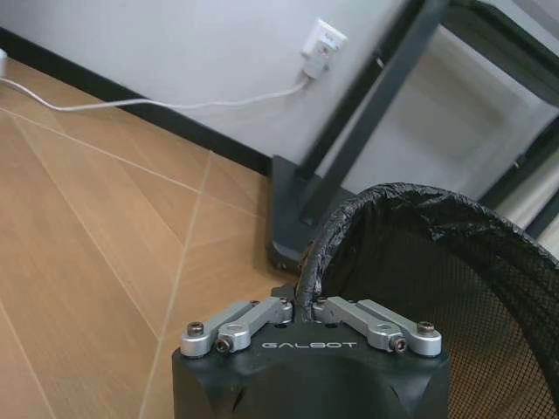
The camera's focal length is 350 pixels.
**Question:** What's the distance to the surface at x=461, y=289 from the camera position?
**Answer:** 0.264 meters

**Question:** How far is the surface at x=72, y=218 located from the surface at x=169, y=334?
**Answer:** 0.249 meters

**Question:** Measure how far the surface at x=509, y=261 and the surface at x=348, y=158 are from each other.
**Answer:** 0.473 meters

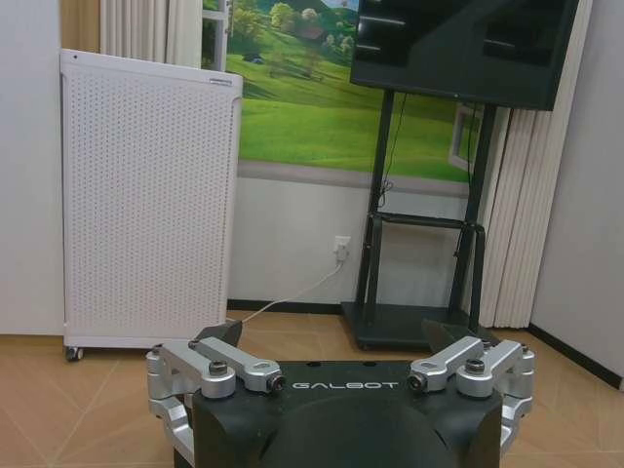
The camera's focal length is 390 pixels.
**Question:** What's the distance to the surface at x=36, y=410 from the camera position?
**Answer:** 1.093 meters

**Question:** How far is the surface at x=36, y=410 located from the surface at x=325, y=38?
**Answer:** 1.786 meters

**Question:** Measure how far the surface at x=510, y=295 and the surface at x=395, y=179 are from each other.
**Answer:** 0.878 meters

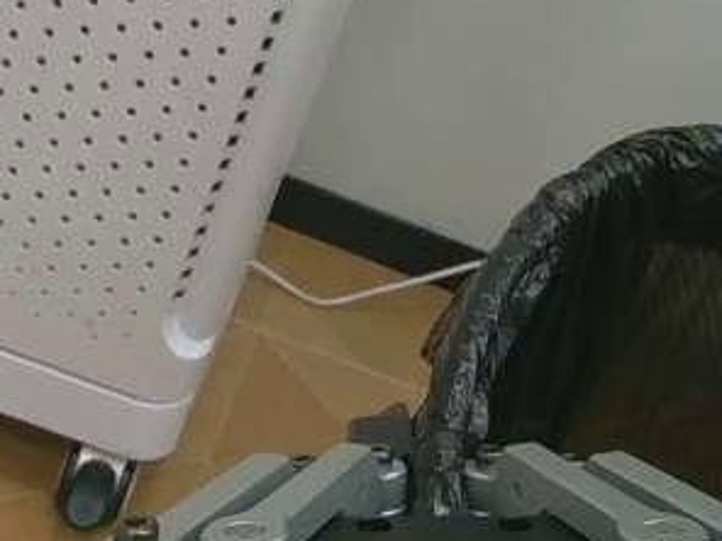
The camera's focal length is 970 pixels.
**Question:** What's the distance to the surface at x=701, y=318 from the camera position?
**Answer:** 0.262 meters

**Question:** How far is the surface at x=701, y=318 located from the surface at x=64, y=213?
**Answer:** 0.354 meters

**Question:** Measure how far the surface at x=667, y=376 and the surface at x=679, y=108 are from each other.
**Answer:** 0.783 meters

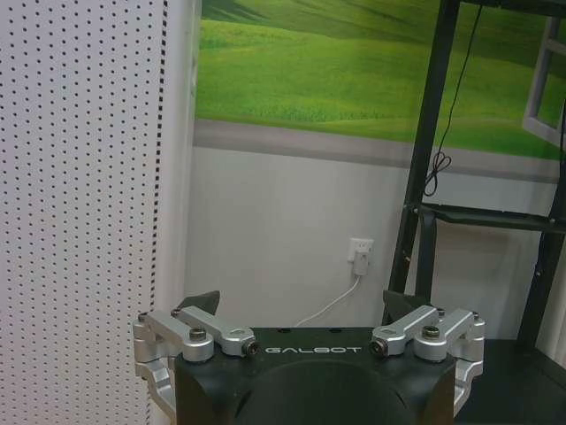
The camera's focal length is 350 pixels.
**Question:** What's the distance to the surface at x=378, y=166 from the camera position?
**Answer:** 1.145 meters

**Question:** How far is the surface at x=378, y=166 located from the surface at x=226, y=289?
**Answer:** 0.645 meters

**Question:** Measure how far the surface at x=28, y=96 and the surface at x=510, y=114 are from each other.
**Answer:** 1.328 meters

